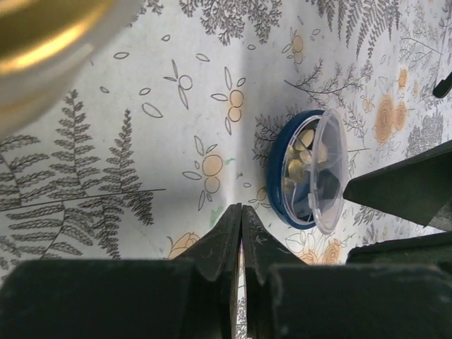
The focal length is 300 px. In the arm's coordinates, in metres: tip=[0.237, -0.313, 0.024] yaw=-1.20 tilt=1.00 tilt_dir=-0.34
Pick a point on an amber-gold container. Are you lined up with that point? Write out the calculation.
Amber-gold container: at (21, 44)
Where the gripper would land if lowered vertically: (219, 204)
Offset right in the picture ≈ -0.079 m
Offset up in the picture ≈ 0.067 m
Picture right, in the arm's axes = (cos(yaw), sin(yaw)) = (cos(-1.20), sin(-1.20)) = (0.362, -0.932)
Picture up, in the arm's axes = (-sin(yaw), cos(yaw)) = (0.932, 0.362)
Move = offset right · picture right + offset up · picture up = -0.079 · (0.362, -0.932) + 0.067 · (0.932, 0.362) = (0.034, 0.098) m
Goal = tip + move = (0.237, -0.313) + (0.034, 0.098) = (0.271, -0.215) m
Distance to move = √(0.034² + 0.098²) = 0.104 m
Lined up (within 0.02 m)? 0.104 ≥ 0.02, so no
